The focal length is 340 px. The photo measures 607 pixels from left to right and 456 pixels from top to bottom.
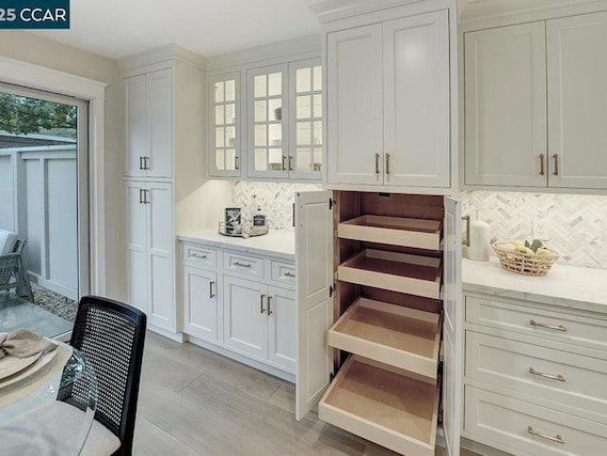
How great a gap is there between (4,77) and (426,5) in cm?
295

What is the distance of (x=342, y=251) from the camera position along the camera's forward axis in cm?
245

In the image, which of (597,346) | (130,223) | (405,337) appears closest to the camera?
(597,346)

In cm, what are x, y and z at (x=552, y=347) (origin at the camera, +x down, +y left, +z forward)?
(58, -121, 169)

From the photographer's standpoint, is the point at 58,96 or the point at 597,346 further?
the point at 58,96

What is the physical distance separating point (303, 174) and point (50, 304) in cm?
261

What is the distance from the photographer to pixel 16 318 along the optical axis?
2.90m

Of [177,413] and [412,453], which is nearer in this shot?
[412,453]

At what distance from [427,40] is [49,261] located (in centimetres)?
347

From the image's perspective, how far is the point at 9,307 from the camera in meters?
2.86

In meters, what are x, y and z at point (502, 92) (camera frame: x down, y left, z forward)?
(-0.79, -1.16, 2.03)

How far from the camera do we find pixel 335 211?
228cm

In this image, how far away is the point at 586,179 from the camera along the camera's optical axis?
73.7 inches

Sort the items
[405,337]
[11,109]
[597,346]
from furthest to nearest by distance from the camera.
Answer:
[11,109] → [405,337] → [597,346]

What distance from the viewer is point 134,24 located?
2494 millimetres

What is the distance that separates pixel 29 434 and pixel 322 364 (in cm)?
148

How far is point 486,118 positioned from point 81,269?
3589 millimetres

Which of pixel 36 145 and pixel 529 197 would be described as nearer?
pixel 529 197

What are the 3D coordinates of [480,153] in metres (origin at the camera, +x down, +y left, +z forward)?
(-0.45, -1.07, 2.11)

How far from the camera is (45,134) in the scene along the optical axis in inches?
116

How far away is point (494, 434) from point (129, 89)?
12.7 feet

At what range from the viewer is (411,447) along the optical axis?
1.71 meters

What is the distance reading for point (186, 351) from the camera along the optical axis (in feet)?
9.87
